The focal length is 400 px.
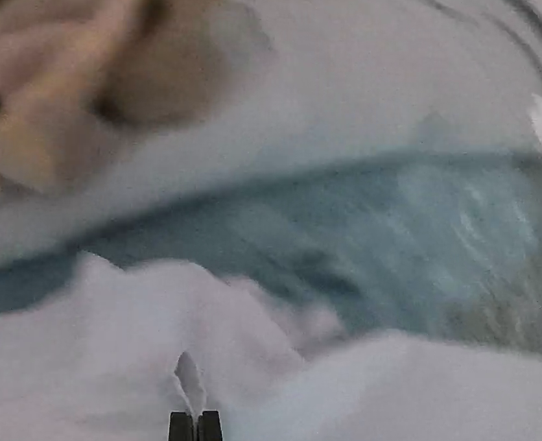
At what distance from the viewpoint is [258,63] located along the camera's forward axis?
232mm

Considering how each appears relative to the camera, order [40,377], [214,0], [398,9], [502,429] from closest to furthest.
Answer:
[502,429] < [40,377] < [214,0] < [398,9]

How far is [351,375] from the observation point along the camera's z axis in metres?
0.16

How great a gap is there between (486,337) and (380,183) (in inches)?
3.94

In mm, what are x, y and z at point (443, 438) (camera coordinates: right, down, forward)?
(79, 86, 142)

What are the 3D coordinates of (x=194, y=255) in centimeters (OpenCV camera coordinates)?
(-4.2, 1.9, 21.3)

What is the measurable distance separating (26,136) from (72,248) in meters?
0.08

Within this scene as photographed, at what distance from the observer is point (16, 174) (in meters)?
0.21

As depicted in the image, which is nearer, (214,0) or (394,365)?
(394,365)

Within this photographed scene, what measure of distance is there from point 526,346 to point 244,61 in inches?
8.54

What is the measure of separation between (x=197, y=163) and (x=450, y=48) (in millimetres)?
188

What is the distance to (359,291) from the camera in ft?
0.61

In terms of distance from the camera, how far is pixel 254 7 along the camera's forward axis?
270mm

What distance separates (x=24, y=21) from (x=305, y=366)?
10.97 inches

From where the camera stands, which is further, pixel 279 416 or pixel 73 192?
pixel 73 192

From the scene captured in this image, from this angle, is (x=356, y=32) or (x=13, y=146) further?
(x=356, y=32)

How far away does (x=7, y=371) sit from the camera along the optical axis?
0.18 metres

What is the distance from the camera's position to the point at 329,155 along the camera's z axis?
23.8cm

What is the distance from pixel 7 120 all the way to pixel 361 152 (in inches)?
8.02

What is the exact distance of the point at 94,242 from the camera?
0.761 feet

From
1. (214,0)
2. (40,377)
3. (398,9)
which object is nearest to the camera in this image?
(40,377)

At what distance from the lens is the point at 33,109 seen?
18.3 centimetres

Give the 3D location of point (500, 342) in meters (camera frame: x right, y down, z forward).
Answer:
(0.111, 0.048, 0.160)
